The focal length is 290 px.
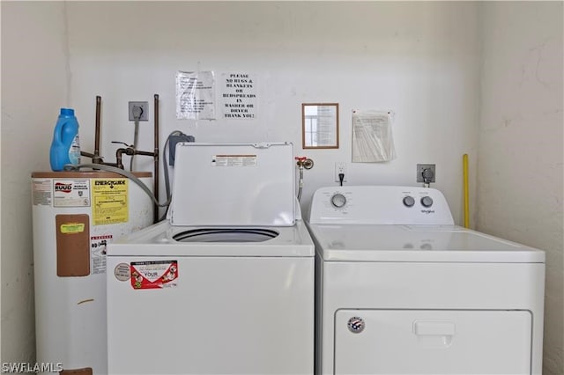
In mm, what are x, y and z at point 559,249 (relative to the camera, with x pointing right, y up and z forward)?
(989, -222, 1047)

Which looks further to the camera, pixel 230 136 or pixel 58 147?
pixel 230 136

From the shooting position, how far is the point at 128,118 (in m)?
1.55

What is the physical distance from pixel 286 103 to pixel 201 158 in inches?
21.9

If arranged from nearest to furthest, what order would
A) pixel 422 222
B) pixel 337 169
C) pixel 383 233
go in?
pixel 383 233
pixel 422 222
pixel 337 169

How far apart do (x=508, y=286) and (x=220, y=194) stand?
3.53ft

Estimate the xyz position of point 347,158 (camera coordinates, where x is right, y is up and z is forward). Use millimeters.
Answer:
(355, 160, 1589)

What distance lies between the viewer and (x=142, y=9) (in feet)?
5.08

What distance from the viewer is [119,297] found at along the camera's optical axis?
0.82 m

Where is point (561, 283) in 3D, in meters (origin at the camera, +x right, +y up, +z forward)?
(0.98, -0.34, 1.03)

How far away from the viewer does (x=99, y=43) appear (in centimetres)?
154

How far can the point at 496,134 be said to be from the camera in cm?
142

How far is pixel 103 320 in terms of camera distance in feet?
3.74

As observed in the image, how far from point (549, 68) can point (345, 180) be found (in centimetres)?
92

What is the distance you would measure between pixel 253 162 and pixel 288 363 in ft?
2.71

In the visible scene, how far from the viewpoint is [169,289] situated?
82 centimetres

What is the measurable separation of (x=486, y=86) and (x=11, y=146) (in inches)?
85.2

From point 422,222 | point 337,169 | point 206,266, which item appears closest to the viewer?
point 206,266

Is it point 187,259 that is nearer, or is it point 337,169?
point 187,259

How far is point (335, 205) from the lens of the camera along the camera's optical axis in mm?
1361

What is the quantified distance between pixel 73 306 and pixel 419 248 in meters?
1.25

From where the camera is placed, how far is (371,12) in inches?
61.9

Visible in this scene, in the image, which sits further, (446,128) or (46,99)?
(446,128)
